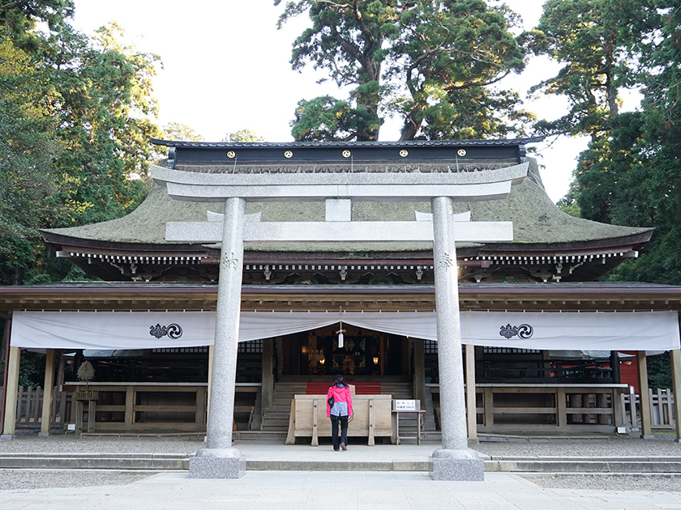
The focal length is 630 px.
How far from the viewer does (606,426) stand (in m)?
14.4

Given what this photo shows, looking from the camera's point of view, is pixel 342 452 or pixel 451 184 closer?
pixel 451 184

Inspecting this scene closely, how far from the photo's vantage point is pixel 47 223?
24547mm

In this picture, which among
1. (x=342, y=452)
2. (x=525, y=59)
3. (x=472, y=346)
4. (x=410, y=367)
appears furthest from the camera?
(x=525, y=59)

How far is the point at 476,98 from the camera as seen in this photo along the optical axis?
106 ft

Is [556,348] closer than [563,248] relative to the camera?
Yes

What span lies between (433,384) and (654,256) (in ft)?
50.2

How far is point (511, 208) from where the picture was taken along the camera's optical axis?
18.3 meters

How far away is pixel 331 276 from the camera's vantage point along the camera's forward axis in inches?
626

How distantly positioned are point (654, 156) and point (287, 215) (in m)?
13.1

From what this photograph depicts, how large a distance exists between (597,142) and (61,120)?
25.3 m

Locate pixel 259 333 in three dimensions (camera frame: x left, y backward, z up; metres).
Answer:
(1.62, -12.67, -1.57)

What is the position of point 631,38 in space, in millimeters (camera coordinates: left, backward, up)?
(-11103, -24424, 8289)

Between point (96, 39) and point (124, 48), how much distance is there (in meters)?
1.46

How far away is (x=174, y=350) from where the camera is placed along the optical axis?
1486 cm

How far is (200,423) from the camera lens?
1367 centimetres

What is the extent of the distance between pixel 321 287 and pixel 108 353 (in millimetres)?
6229

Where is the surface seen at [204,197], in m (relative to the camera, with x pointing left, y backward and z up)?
(1.89, -8.78, 0.79)

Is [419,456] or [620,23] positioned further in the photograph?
[620,23]

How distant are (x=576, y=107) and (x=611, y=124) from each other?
22.1 ft

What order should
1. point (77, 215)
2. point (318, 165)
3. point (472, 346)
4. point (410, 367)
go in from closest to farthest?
point (472, 346)
point (410, 367)
point (318, 165)
point (77, 215)

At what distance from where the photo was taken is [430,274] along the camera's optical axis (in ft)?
51.7

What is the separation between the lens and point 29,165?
19.6 metres
